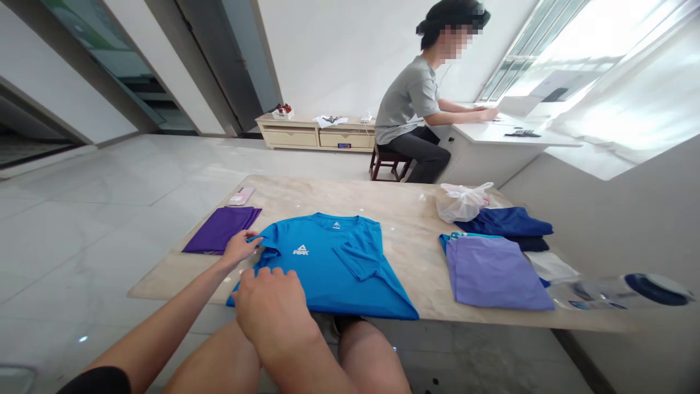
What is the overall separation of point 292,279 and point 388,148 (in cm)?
116.3

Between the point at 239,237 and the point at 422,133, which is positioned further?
the point at 422,133

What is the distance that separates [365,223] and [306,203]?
0.29 m

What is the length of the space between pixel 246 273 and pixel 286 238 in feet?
1.08

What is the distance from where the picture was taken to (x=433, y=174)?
41.22 inches

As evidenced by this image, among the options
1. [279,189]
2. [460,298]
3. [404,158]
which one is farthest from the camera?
[404,158]

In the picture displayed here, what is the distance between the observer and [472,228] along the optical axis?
637 mm

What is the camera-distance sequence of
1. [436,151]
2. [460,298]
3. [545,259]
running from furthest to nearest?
[436,151], [545,259], [460,298]

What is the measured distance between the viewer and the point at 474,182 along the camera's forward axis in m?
1.04

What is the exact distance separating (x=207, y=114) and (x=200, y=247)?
2518mm

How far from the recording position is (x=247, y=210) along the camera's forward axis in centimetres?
70.6

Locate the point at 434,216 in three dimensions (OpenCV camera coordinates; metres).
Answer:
(0.362, 0.102, 0.703)

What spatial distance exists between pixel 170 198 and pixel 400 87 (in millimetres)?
2076

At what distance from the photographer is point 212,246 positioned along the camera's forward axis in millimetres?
565

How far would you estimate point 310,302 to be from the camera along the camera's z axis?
44.4cm

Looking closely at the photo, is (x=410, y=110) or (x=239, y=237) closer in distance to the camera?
(x=239, y=237)

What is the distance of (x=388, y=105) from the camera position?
1002 millimetres

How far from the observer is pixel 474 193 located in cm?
63.3

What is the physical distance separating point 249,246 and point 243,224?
0.23 metres

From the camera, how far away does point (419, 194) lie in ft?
2.74

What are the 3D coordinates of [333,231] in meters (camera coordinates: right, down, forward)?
(-0.049, 0.167, 0.626)

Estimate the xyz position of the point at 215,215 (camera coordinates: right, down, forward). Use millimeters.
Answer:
(-521, 95, 677)
